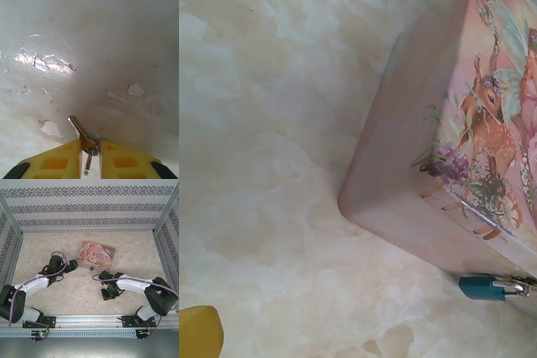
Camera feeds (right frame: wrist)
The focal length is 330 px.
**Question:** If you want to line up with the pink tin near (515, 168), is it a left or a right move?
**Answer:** right

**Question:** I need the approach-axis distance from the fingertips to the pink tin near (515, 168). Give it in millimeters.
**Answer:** 102 millimetres

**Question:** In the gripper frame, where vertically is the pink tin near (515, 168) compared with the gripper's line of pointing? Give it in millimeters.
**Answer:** 11 millimetres up

